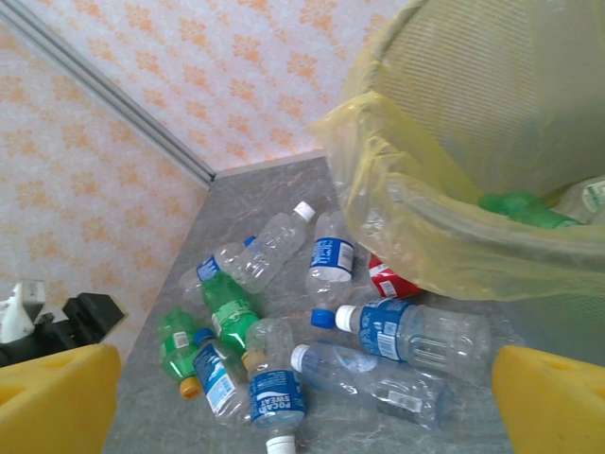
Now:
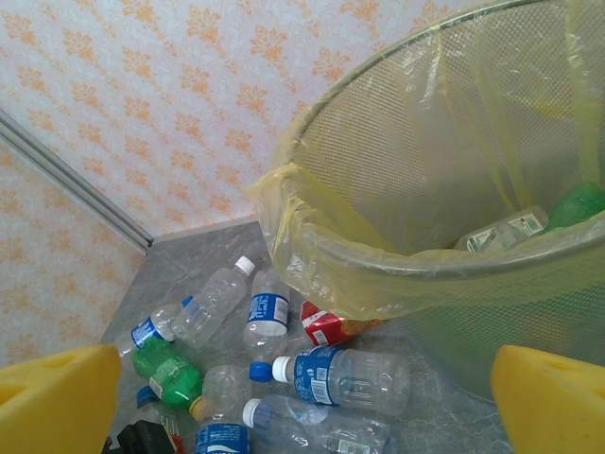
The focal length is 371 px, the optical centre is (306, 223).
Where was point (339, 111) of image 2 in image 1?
[433, 19]
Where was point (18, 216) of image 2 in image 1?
[89, 150]
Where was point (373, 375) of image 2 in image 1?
[450, 336]
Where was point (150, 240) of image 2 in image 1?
[213, 175]
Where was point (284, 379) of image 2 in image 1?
[347, 329]
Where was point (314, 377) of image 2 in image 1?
[381, 331]
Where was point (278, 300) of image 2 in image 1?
[343, 245]
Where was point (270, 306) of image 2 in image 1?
[334, 252]
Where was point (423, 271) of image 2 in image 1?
[575, 256]
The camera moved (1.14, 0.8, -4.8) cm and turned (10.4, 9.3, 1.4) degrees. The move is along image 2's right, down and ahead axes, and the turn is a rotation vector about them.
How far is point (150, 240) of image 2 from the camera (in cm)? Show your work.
Same point in image 1: (213, 175)
Lens distortion: small
Corrected for the turn = (213, 175) rotated by (-10.4, -9.3, -1.4) degrees = (146, 245)
Shift in y = 245 - 240 = 5 px, too small to triangulate
Estimated depth ≈ 96.0 cm
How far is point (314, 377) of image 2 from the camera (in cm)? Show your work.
Same point in image 1: (381, 331)
Lens distortion: small
Corrected for the turn = (381, 331) rotated by (-10.4, -9.3, -1.4) degrees = (326, 405)
Shift in y = 405 - 377 = 28 px
Pixels from centre = 405 - 223 = 182 px
Depth = (focal length · move down - pixels from centre · move ahead) / shift = (371 · 0.8 - 182 · (-4.8)) / 28 = (296.8 - (-873.6)) / 28 = 1170.4 / 28 = 41.8 cm
